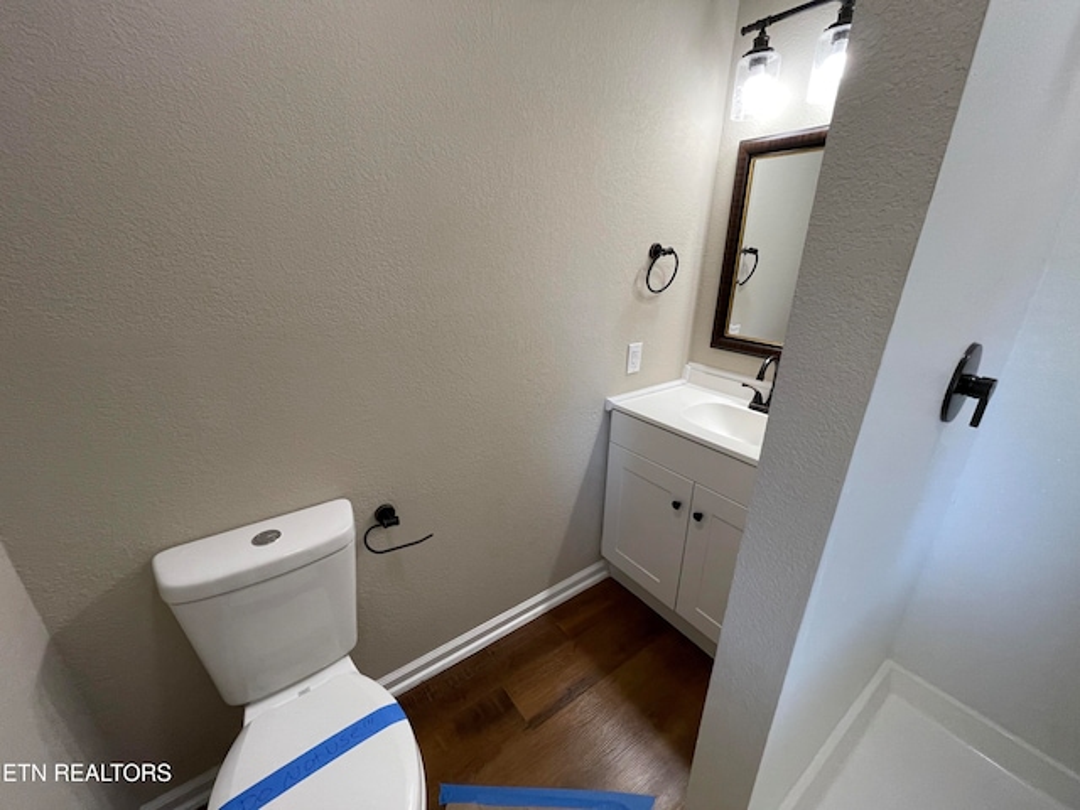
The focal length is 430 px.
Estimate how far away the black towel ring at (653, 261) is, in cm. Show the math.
Edges: (661, 244), (655, 295)
Real size: about 18.9 cm
Size in pixels = sqrt((661 - 655)^2 + (295 - 244)^2) = 51 px
Depth = focal length * real size / size in pixels = 430 * 18.9 / 51 = 159.4 cm
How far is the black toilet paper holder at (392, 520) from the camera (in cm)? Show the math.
Edges: (377, 507), (426, 542)
Real size: about 16.9 cm
Size in pixels = sqrt((426 - 377)^2 + (542 - 507)^2) = 60 px
Depth = focal length * real size / size in pixels = 430 * 16.9 / 60 = 121.1 cm
